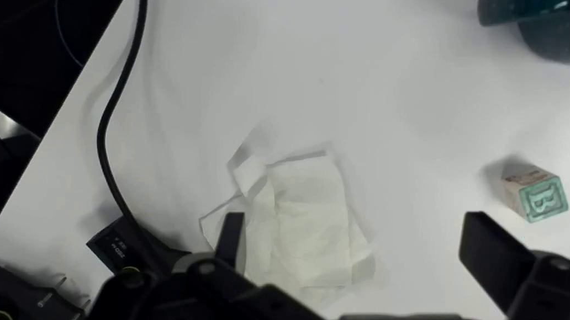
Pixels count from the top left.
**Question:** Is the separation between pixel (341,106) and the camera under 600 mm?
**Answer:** yes

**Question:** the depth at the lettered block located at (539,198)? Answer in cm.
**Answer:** 31.2 cm

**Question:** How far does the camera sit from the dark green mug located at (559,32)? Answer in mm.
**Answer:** 259 mm

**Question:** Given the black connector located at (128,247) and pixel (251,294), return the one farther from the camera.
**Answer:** the black connector located at (128,247)

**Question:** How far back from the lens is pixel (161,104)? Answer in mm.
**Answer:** 336 mm

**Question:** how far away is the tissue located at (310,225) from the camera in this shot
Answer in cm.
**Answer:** 35.4 cm

